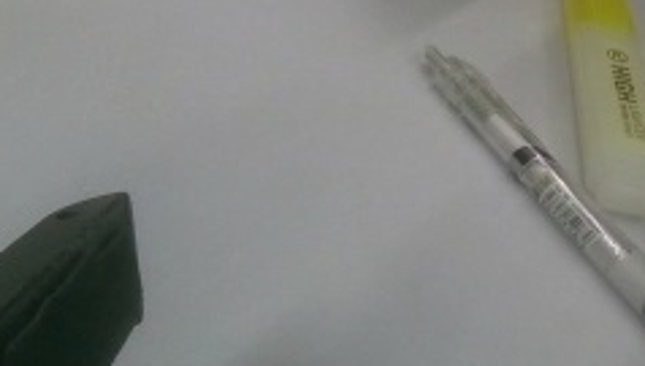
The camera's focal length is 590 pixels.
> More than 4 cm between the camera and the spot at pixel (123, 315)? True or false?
true
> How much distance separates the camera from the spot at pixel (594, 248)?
~16.0 cm
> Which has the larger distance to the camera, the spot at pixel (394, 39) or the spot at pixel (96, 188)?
the spot at pixel (394, 39)
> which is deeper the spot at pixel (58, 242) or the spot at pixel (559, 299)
the spot at pixel (559, 299)
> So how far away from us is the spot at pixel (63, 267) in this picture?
~7.2 cm
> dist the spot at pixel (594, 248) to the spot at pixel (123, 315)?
~12.7 cm
